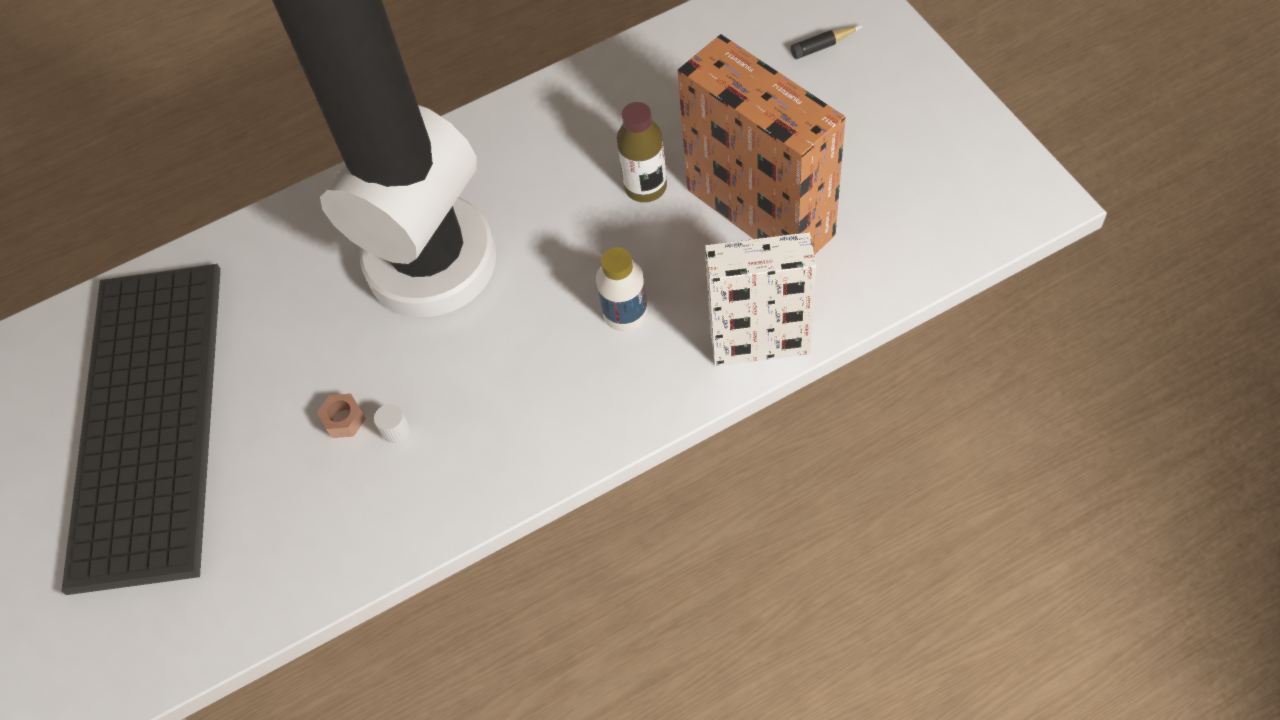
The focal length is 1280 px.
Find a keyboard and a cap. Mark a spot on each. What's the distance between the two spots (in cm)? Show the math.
Keyboard: at (145, 432), depth ~ 128.8 cm
Cap: at (391, 423), depth ~ 125.4 cm
Difference in the image plane ~ 25.4 cm
Depth difference = 128.8 - 125.4 = 3.4 cm
Distance = sqrt(difference in the image plane**2 + depth difference**2) = sqrt(25.4**2 + 3.4**2) = 25.6 cm
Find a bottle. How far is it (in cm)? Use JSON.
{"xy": [621, 290], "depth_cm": 125.8}
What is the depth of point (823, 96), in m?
1.452
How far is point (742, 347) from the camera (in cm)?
126.2
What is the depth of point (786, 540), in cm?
192.2
